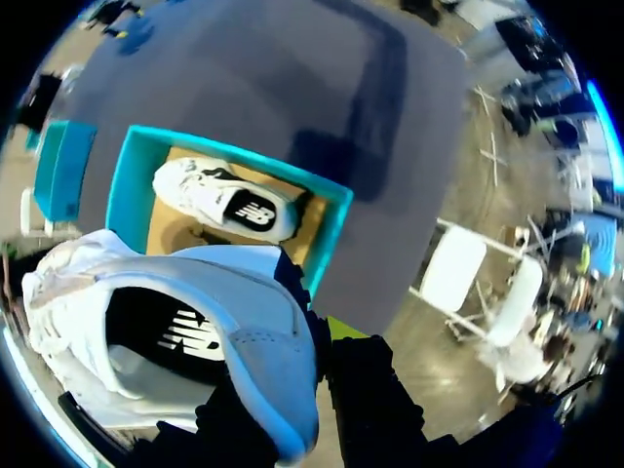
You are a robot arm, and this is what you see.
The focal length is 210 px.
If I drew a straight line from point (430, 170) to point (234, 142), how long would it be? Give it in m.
0.407m
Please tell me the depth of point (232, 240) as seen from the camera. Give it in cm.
37.5cm
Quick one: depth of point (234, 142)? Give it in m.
0.349m
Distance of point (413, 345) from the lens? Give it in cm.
136.4cm
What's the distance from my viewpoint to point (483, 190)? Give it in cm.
116.7cm
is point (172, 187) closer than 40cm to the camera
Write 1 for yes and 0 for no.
1
